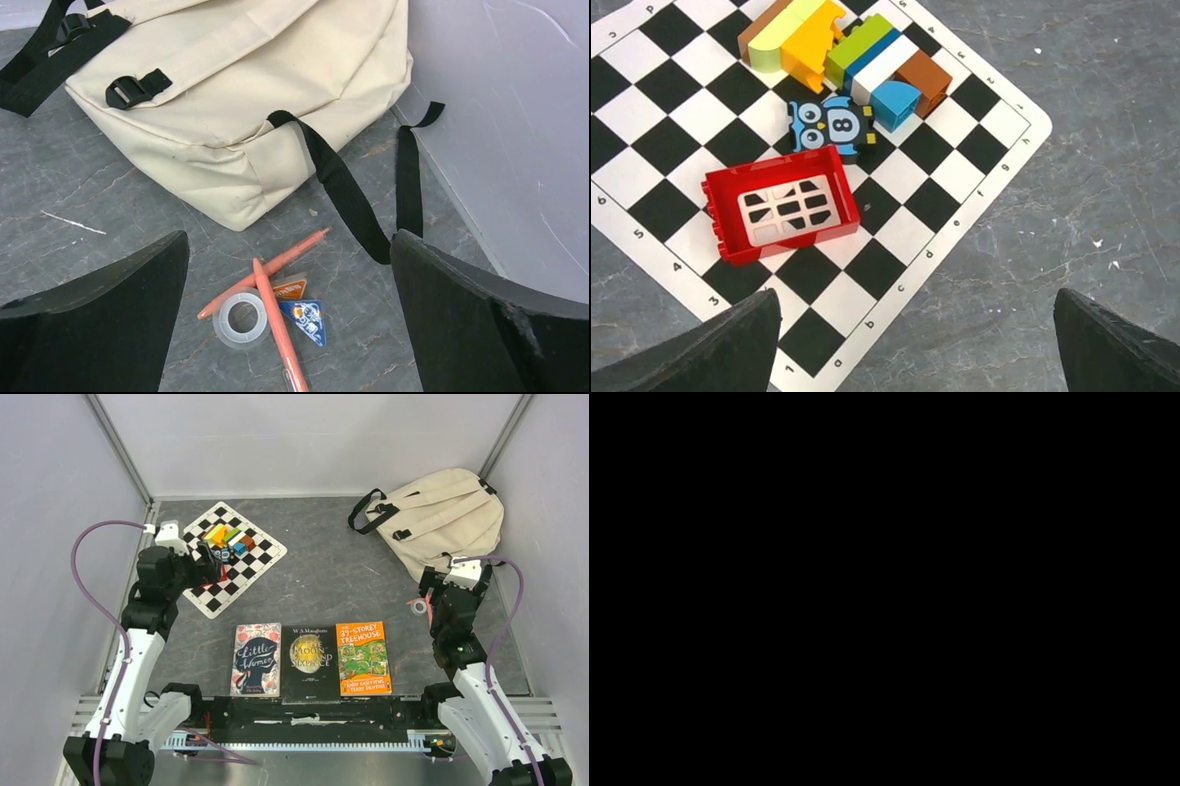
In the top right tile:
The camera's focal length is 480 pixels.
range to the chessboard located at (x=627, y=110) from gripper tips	33.5 cm
